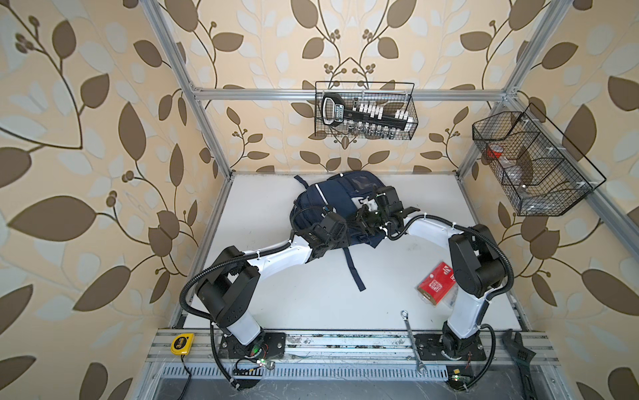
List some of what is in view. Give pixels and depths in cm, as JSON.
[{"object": "socket set black rail", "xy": [333, 112], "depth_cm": 88.1}, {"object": "yellow tape measure", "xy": [181, 345], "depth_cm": 73.9}, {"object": "black adjustable wrench", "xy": [522, 357], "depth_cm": 72.5}, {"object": "aluminium base rail", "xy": [310, 355], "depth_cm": 74.0}, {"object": "silver combination wrench", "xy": [421, 369], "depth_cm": 71.0}]
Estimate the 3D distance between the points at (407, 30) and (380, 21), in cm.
9.5
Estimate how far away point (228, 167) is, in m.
1.24
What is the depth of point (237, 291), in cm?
44.6
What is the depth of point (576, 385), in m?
0.68
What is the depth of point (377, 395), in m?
0.68
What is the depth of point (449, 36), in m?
0.80
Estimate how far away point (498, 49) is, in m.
0.83
